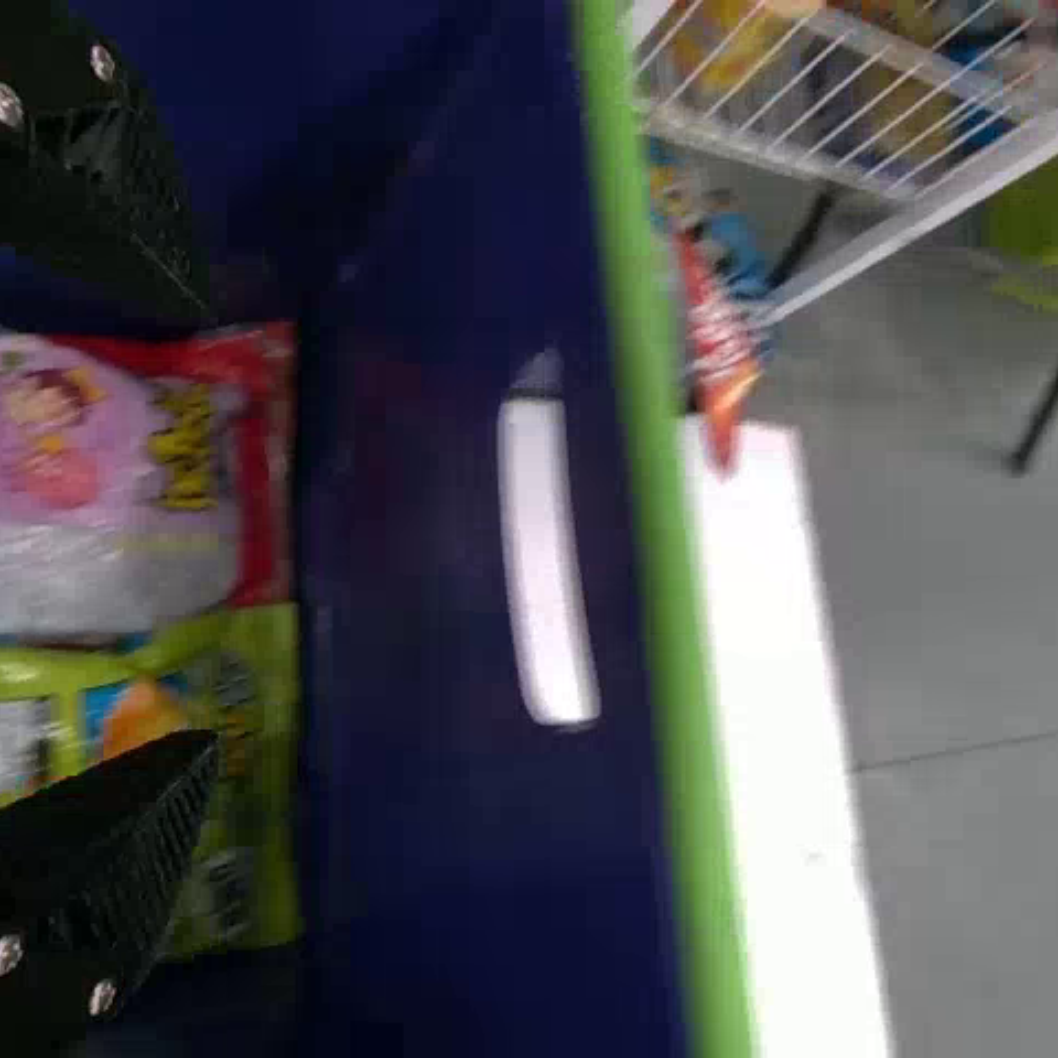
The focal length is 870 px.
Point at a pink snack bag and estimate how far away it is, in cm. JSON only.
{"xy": [38, 490], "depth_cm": 36.8}
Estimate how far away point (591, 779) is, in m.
0.230
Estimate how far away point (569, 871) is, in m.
0.237
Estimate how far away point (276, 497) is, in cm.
43.2
